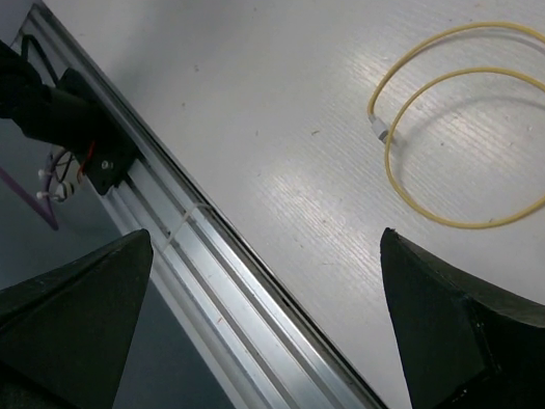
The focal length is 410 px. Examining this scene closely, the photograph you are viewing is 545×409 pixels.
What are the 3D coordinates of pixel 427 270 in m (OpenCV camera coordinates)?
(0.039, 0.016, 0.102)

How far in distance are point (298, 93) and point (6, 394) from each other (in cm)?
30.8

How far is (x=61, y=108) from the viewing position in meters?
0.438

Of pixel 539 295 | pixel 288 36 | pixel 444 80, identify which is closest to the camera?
pixel 539 295

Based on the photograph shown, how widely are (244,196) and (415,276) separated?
262 millimetres

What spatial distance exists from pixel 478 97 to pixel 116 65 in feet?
1.353

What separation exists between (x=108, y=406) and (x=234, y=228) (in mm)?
249

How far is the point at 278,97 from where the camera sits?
35.7cm

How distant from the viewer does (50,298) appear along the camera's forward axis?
3.46 inches

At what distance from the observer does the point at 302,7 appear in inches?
14.04

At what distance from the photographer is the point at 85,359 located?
0.103 meters

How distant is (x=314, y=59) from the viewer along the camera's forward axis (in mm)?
342

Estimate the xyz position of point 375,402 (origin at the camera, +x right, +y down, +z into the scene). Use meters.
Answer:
(0.070, 0.135, 0.282)

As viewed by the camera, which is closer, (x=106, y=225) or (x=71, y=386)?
(x=71, y=386)

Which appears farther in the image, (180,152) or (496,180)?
(180,152)

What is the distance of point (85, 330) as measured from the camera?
0.103 metres

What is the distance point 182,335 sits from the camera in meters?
0.376
